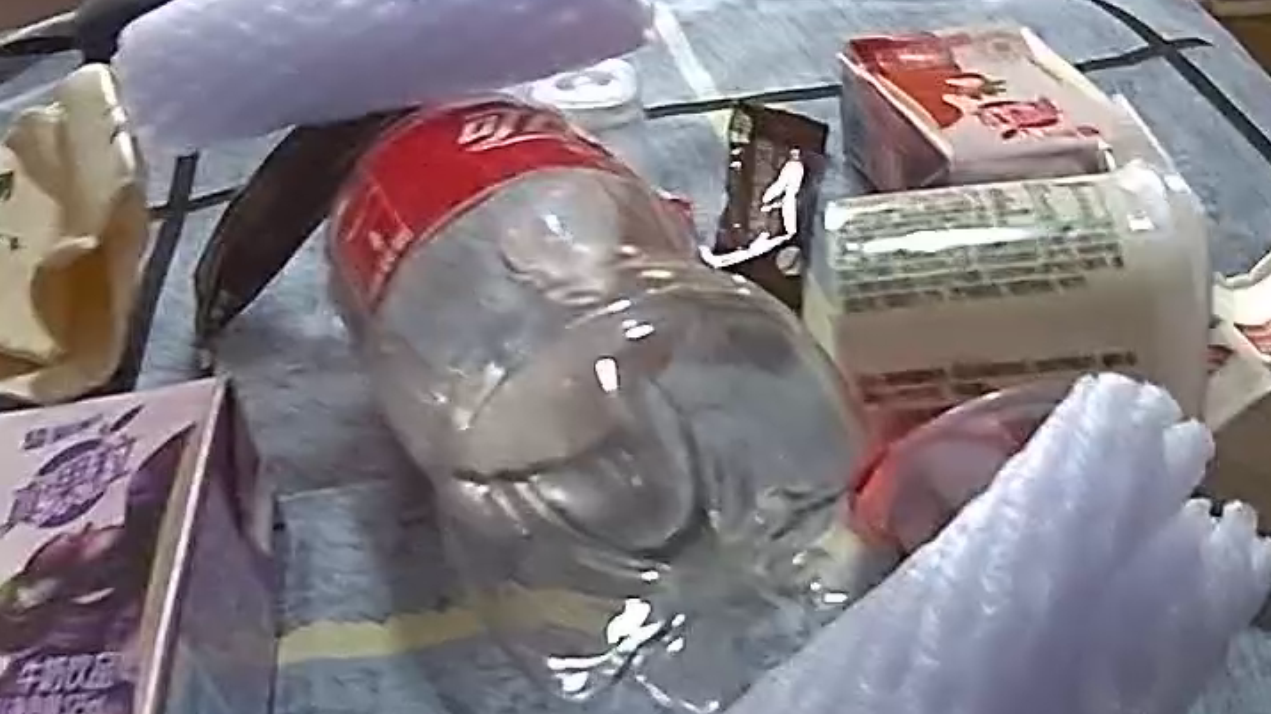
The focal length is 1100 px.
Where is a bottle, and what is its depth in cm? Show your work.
Pixel: (631, 441)
Edge pixels: (445, 527), (713, 270)
Size in pixels = sqrt((713 - 445)^2 + (527 - 270)^2) = 371 px
Actual size: about 5.4 cm
Depth = focal length * actual size / size in pixels = 1100 * 5.4 / 371 = 16.0 cm
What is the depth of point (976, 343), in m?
0.16
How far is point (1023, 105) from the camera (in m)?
0.23
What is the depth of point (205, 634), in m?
0.14
